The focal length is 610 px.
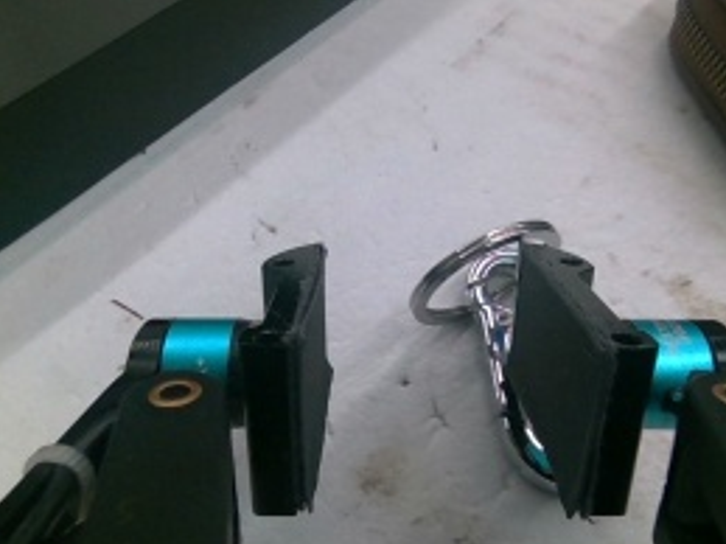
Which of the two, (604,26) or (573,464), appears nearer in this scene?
(573,464)

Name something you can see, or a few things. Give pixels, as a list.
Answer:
- silver carabiner keyring (494, 323)

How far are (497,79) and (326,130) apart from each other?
0.05 metres

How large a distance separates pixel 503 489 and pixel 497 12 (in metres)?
0.14

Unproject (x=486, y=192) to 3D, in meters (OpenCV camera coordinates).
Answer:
(0.029, -0.019, 0.145)

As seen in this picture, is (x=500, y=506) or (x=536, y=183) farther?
(x=536, y=183)

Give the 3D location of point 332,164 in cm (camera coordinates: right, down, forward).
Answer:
(-0.7, -2.6, 14.8)

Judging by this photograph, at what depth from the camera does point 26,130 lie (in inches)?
4.81

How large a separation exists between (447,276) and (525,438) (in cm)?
3.7

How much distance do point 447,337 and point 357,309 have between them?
19 millimetres

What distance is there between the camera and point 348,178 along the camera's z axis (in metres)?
0.15

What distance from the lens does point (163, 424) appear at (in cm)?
6.3

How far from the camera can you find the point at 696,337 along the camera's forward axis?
0.08 m

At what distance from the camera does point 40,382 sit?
4.60 inches

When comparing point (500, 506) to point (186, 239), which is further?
point (186, 239)

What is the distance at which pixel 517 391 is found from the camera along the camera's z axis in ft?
0.33

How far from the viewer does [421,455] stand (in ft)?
0.36

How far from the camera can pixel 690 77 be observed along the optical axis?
0.523ft
